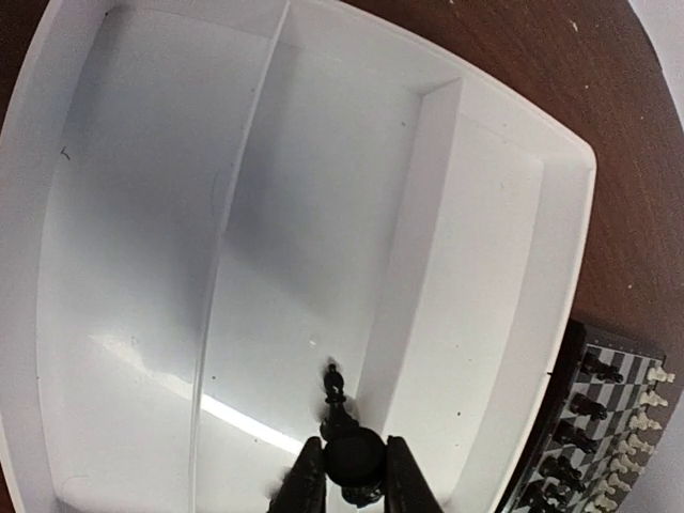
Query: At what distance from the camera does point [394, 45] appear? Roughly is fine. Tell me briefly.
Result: It's roughly 12 cm from the lens.
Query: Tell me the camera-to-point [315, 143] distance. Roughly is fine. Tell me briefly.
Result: Depth: 15 cm.
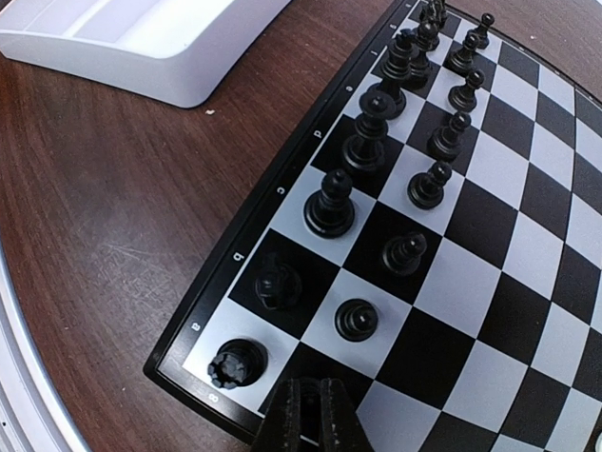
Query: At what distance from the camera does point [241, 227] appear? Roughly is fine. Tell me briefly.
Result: It's roughly 13 cm from the lens.
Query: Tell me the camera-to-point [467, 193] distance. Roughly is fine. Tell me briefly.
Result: Depth: 13 cm.
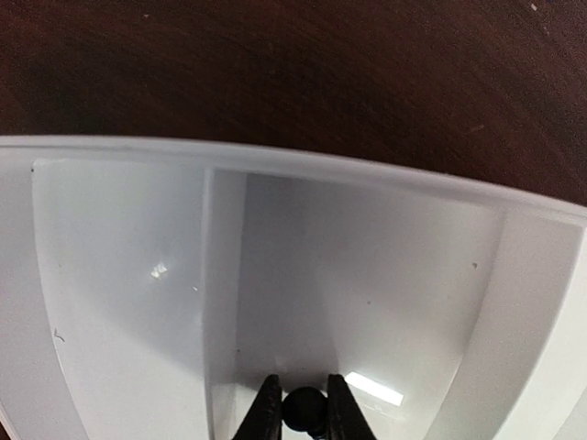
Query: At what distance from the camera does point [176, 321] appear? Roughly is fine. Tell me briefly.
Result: It's roughly 9 cm from the lens.
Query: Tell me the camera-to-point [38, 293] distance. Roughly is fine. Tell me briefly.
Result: Depth: 8 cm.
